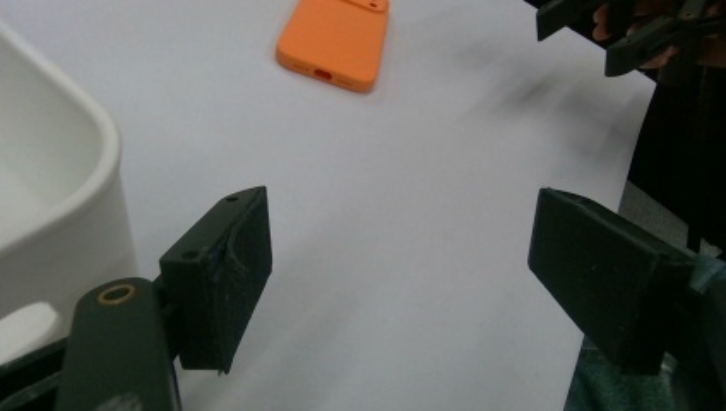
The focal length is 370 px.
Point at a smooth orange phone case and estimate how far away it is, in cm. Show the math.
Position in the image: (334, 33)
Edges: (283, 31), (382, 47)
Size in pixels = √((382 − 283)² + (47 − 31)²) = 100 px
Actual size ≈ 7.9 cm
Depth = focal length × actual size / size in pixels = 370 × 7.9 / 100 = 29.2 cm
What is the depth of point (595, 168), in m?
0.312
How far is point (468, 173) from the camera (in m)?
0.259
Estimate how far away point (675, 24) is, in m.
0.232
